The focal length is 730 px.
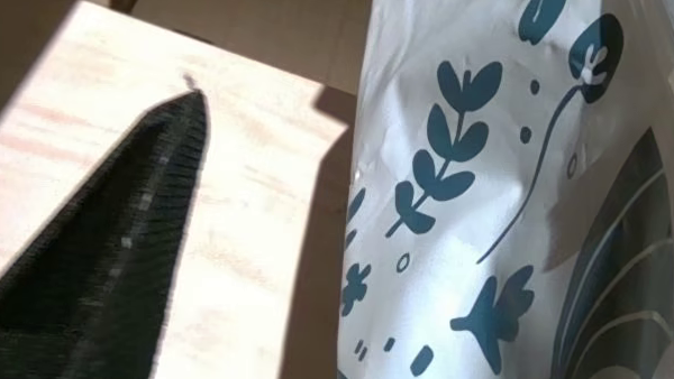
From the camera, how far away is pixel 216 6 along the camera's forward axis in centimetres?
133.0

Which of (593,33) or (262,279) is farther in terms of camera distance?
(262,279)

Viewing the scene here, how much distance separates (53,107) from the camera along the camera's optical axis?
13.97 inches

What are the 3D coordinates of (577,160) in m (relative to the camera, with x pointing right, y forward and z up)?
(0.039, 0.115, 0.005)

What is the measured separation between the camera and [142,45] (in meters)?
0.38

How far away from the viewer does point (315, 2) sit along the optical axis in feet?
4.60

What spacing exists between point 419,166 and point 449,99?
1.7 cm

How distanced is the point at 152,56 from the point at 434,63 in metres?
0.24

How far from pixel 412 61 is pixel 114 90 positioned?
224 mm

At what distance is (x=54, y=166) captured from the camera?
0.34 meters

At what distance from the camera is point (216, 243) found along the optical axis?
339 mm

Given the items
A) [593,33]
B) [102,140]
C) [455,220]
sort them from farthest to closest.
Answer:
1. [102,140]
2. [455,220]
3. [593,33]

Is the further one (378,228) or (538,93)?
(378,228)

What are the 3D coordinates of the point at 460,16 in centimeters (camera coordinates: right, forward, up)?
(2.9, 16.9, 4.1)

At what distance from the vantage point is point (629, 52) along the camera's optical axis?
0.11m

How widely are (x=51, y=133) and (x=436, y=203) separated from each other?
9.77 inches

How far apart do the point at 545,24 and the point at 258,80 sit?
26.5 centimetres

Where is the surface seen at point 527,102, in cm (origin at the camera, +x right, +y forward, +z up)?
(3.6, 13.6, 1.7)

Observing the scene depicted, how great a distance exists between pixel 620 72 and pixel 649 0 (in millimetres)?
11

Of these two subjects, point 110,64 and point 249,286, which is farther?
point 110,64

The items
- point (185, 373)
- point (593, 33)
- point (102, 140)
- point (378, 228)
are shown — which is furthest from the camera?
point (102, 140)

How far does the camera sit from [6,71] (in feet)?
1.18

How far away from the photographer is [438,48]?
172mm
